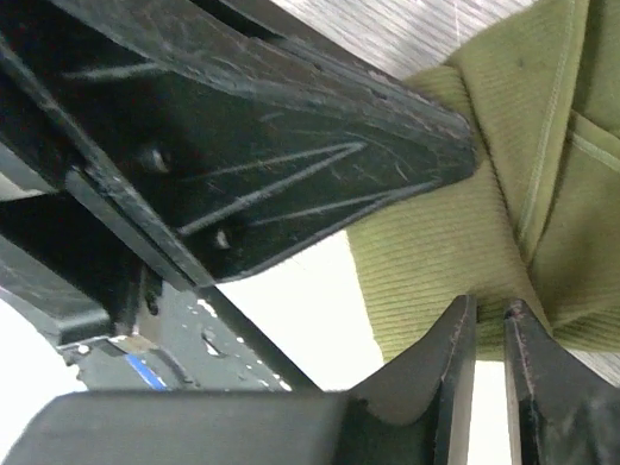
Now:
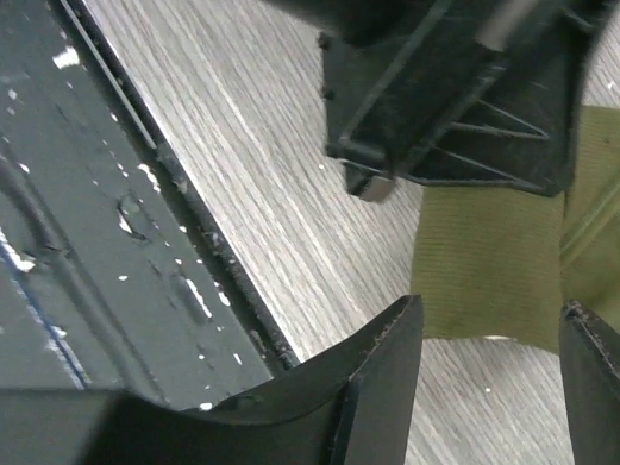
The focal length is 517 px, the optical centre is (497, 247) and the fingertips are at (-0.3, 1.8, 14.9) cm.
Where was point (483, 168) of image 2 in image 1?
[336, 207]
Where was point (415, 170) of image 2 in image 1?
[218, 273]
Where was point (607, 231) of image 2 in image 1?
[576, 173]
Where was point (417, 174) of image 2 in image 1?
[228, 273]
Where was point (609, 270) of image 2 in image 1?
[595, 220]
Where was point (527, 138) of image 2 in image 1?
[335, 162]
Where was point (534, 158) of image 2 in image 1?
[384, 165]
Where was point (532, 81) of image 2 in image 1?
[260, 117]
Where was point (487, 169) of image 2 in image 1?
[342, 205]
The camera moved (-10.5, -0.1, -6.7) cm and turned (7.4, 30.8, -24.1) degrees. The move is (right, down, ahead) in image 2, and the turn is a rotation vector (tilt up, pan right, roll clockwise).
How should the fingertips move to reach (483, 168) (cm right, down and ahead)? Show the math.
Same point in image 1: (336, 207)
Lens distortion: small
Without the rotation = (336, 207) rotated by (-7.4, -30.8, 24.1) degrees = (-28, 111)
Disparity in x = -28 - 483 = -511 px
Pixels from centre = -28 - 497 = -525 px
Depth = (focal length × move right - pixels from centre × move ahead) / disparity = (517 × (-10.5) - (-525) × (-6.7)) / (-511) = (-5428.5 - 3517.5) / (-511) = -8946 / (-511) = 17.5 cm
Right of the camera = (x - centre x) × depth / focal length = (483 - 497) × 17.5 / 517 = -0.5 cm
Down from the camera = (y - centre y) × depth / focal length = (168 - 247) × 17.5 / 517 = -2.7 cm
From the fingertips = (right, down, depth) - fingertips = (-0.5, -2.7, 17.5) - (-0.3, 1.8, 14.9) = (-0.2, -4.5, 2.6) cm
Between the fingers? no
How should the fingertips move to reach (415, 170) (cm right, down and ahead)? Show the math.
Same point in image 1: (218, 273)
Lens distortion: small
Without the rotation = (218, 273) rotated by (-7.4, -30.8, 24.1) degrees = (-345, 97)
Disparity in x = -345 - 415 = -760 px
Pixels from centre = -345 - 497 = -842 px
Depth = (focal length × move right - pixels from centre × move ahead) / disparity = (517 × (-10.5) - (-842) × (-6.7)) / (-760) = (-5428.5 - 5641.4) / (-760) = -11069.9 / (-760) = 14.6 cm
Right of the camera = (x - centre x) × depth / focal length = (415 - 497) × 14.6 / 517 = -2.3 cm
Down from the camera = (y - centre y) × depth / focal length = (170 - 247) × 14.6 / 517 = -2.2 cm
From the fingertips = (right, down, depth) - fingertips = (-2.3, -2.2, 14.6) - (-0.3, 1.8, 14.9) = (-2.0, -4.0, -0.3) cm
Between the fingers? no
